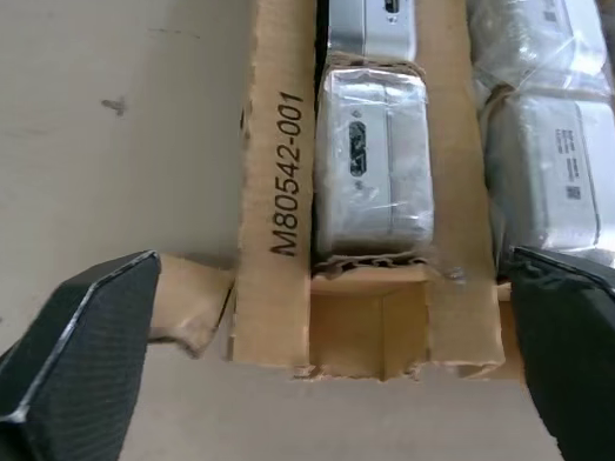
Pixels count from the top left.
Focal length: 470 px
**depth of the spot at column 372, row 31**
121 mm.

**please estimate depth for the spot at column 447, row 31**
135 mm.

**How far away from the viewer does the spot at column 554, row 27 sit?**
126 mm.

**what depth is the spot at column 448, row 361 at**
104 mm.

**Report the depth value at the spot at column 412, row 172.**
108 mm.

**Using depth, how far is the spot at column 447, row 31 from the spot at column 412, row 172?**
54 mm.

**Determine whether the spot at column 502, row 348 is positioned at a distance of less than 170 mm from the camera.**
Yes.

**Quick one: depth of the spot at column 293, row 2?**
133 mm.

